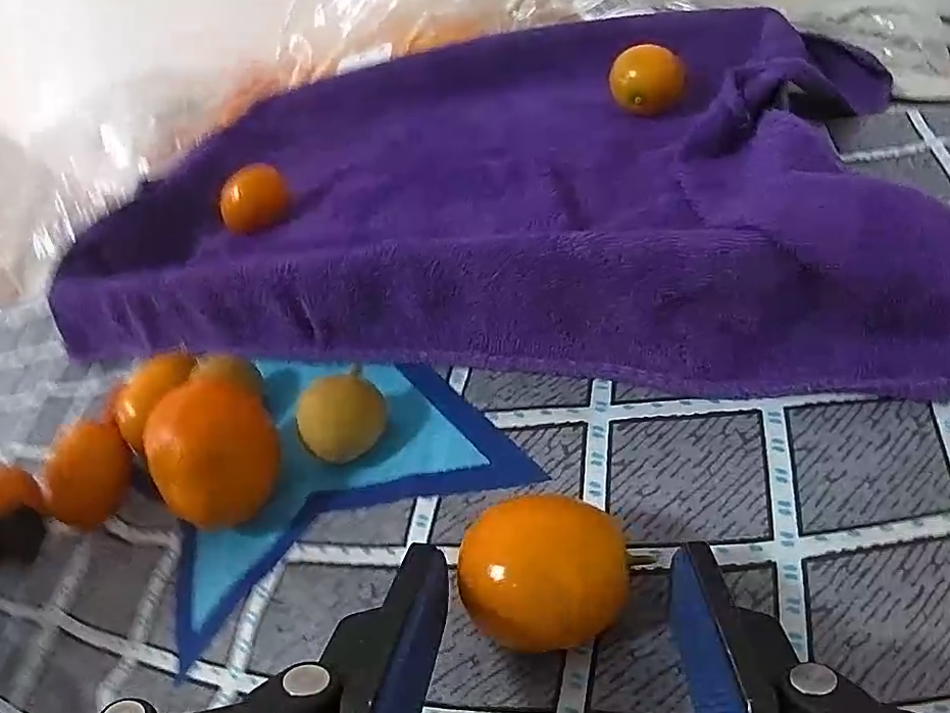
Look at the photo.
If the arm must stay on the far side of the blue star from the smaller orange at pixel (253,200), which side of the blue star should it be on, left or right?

right

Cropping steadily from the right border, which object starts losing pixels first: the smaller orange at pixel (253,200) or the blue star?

the blue star

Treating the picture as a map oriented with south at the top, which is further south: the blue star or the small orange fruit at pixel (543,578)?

the blue star

